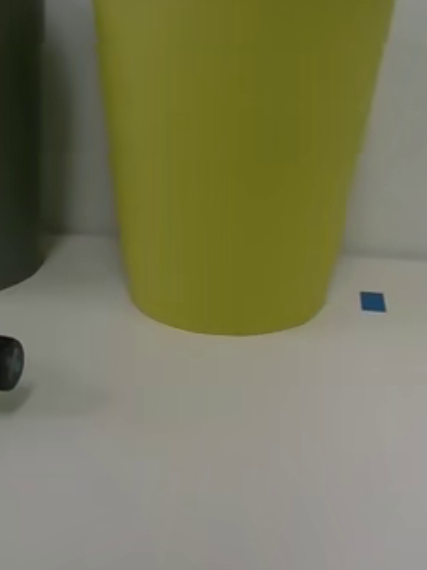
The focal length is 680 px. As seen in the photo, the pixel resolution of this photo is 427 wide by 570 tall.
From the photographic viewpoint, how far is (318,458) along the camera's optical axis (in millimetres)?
352

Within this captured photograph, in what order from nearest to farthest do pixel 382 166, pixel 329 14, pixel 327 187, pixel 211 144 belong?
1. pixel 329 14
2. pixel 211 144
3. pixel 327 187
4. pixel 382 166

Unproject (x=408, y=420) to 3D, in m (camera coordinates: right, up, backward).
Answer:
(0.114, -0.079, -0.389)

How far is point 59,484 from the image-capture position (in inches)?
12.72

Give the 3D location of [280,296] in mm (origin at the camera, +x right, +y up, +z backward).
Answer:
(46, -9, -471)

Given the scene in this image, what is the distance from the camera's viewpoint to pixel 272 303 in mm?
471

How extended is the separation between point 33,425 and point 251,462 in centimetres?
12.2

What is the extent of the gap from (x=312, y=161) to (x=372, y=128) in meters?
0.186

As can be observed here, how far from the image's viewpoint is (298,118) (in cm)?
41.3

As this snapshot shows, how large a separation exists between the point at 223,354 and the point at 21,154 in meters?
0.214

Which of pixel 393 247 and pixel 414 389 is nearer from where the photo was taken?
pixel 414 389

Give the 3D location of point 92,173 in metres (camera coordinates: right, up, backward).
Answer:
(-0.110, 0.099, -0.634)

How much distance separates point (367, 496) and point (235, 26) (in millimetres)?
256

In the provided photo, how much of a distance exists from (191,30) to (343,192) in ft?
0.498

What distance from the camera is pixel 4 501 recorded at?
31.1cm

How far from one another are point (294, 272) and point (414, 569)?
22.9 cm

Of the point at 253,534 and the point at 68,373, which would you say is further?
the point at 68,373

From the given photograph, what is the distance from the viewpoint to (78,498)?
12.38 inches

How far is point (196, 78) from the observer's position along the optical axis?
0.400 meters

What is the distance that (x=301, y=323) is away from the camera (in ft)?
1.632

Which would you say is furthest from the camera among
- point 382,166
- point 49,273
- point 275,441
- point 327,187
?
point 382,166

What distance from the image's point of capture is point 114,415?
381 millimetres

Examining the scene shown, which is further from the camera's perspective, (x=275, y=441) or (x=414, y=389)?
(x=414, y=389)
